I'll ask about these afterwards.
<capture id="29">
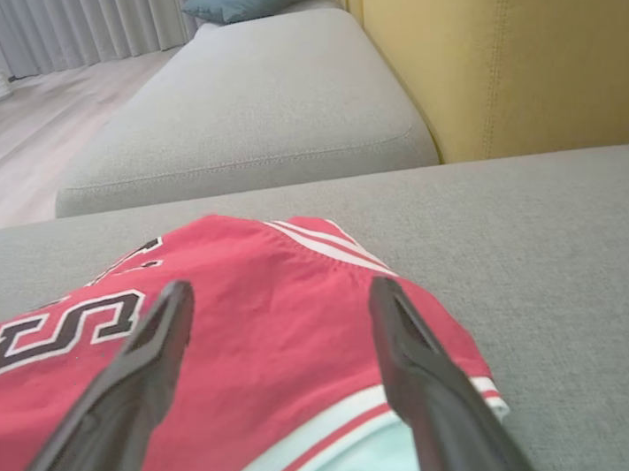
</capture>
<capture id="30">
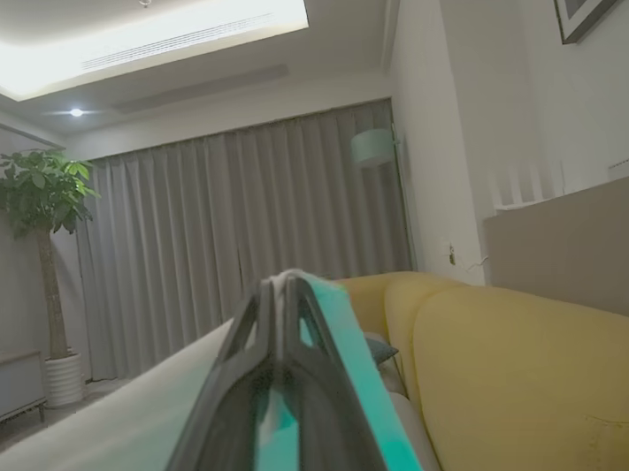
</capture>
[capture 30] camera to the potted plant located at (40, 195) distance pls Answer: 123.3 inches
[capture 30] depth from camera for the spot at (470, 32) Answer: 68.7 inches
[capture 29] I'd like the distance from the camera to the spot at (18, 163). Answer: 68.6 inches
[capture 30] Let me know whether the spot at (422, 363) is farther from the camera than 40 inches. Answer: yes
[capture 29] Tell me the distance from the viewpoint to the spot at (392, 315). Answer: 3.7 inches
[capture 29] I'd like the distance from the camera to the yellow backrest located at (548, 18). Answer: 17.5 inches
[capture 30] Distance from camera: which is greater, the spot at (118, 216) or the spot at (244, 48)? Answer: the spot at (118, 216)
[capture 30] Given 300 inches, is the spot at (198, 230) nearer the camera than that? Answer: yes
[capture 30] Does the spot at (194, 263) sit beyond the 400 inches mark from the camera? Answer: no
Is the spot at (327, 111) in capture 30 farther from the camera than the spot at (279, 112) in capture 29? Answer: yes
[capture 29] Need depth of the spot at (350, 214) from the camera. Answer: 13.6 inches
